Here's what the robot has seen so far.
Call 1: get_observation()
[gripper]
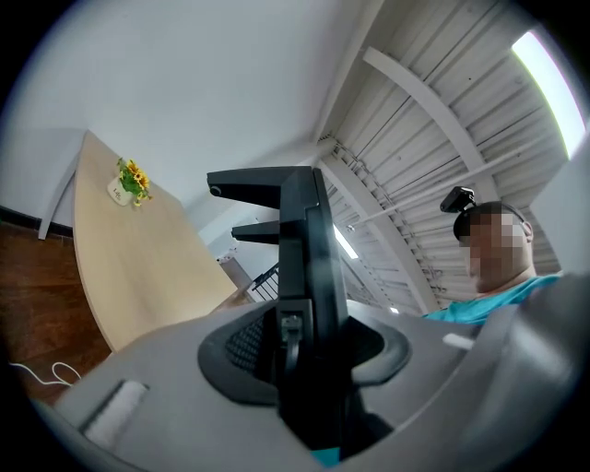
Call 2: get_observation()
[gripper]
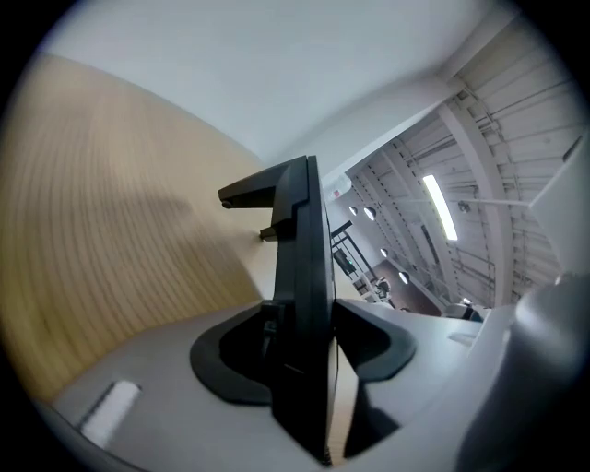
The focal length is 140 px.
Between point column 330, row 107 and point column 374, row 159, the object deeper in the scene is point column 374, row 159.
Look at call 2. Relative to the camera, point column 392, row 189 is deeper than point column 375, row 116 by 222 centimeters.
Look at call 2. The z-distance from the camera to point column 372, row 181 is 333 centimeters.
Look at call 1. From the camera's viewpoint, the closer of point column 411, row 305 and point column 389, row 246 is point column 389, row 246.
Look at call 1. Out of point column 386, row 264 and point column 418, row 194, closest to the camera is point column 418, row 194.
